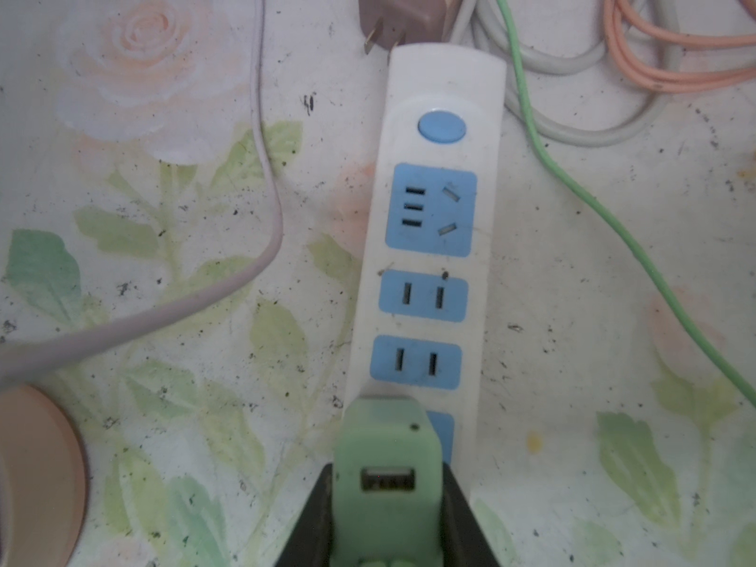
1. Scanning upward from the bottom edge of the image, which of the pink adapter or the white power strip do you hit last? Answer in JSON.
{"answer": "the pink adapter"}
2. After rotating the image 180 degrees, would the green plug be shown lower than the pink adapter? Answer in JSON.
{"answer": "no"}
